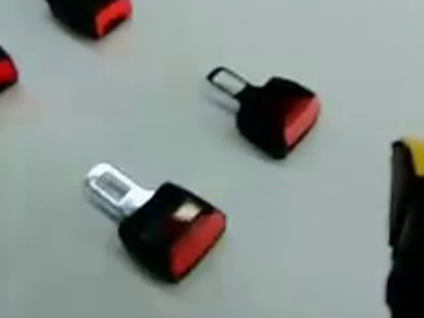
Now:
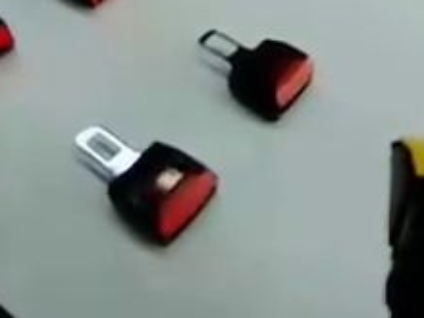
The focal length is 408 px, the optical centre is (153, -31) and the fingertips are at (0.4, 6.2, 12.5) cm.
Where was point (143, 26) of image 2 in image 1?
[149, 60]
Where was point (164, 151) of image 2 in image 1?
[174, 191]
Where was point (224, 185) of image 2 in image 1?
[232, 225]
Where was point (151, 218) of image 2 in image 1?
[162, 257]
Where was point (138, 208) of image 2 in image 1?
[149, 244]
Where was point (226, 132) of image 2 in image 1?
[234, 169]
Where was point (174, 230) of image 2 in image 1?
[184, 269]
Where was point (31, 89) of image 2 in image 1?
[38, 124]
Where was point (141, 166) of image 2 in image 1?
[152, 205]
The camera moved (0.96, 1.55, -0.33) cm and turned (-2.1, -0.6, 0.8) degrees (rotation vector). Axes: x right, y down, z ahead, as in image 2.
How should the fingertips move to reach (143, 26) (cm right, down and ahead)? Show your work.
Same point in image 1: (149, 60)
Lens distortion: too large to triangulate
Depth ≈ 34.3 cm
Right of the camera = (x - centre x) · depth / focal length = (143 - 153) · 34.3 / 408 = -0.8 cm
Down from the camera = (y - centre y) · depth / focal length = (26 - (-31)) · 34.3 / 408 = 4.8 cm
From the fingertips = (right, down, depth) - fingertips = (-0.8, 4.8, 34.3) - (0.4, 6.2, 12.5) = (-1.2, -1.4, 21.8) cm
Between the fingers? no
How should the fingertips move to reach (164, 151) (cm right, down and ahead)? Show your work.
Same point in image 1: (174, 191)
Lens distortion: too large to triangulate
Depth ≈ 21.3 cm
Right of the camera ≈ 0.6 cm
Down from the camera ≈ 10.3 cm
From the fingertips = (right, down, depth) - fingertips = (0.6, 10.3, 21.3) - (0.4, 6.2, 12.5) = (0.2, 4.1, 8.8) cm
Between the fingers? no
